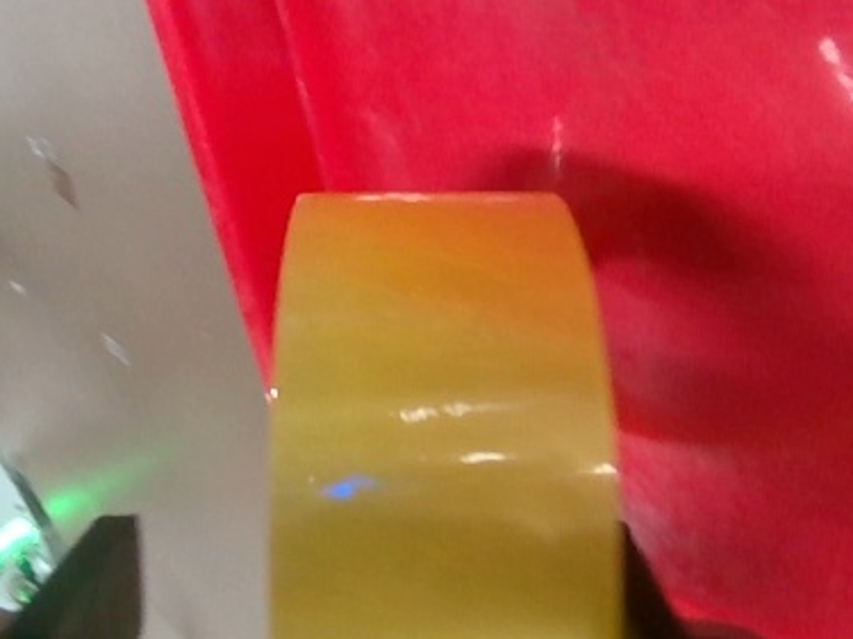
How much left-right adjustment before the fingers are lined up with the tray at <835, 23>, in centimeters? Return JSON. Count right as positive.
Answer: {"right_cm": 7.3}
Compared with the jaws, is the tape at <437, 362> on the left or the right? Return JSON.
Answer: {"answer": "right"}
